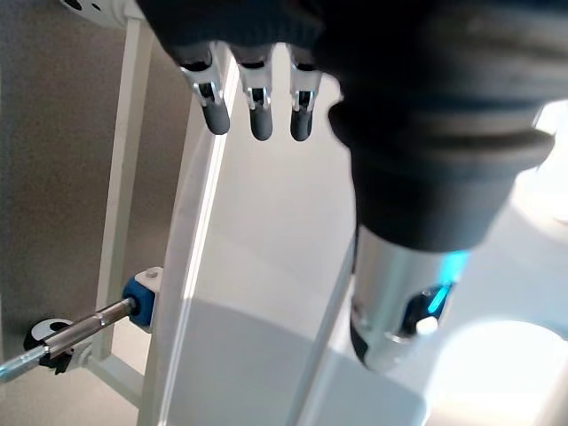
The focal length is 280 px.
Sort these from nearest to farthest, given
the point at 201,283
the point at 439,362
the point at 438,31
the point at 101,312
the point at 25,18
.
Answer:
the point at 438,31
the point at 439,362
the point at 201,283
the point at 101,312
the point at 25,18

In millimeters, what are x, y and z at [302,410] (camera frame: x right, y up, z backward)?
(7, -122, -186)

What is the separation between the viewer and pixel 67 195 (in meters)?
0.552

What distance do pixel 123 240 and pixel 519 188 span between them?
588mm

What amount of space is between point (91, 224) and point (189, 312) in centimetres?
53.5

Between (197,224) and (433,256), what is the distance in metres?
0.178

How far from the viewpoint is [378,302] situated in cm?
7.3

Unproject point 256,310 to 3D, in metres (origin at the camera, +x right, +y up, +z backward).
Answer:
(-0.024, -0.058, -0.197)

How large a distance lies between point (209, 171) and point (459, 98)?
0.574 feet

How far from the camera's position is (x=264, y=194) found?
0.186m

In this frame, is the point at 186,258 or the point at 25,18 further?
the point at 25,18

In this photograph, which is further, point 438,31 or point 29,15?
point 29,15

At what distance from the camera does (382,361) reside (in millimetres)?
84

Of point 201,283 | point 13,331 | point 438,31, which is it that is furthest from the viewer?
point 13,331

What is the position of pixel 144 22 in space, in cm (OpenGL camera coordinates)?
(-21.3, 29.9, -40.3)

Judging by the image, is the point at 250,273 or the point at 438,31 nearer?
the point at 438,31

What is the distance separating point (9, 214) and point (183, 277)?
485 mm

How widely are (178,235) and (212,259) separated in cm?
5.0

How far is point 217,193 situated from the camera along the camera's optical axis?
0.666 ft

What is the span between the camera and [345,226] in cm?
16.5

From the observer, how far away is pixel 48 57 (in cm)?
44.4

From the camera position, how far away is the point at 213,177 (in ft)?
0.658

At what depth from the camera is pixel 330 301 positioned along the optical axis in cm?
17.2
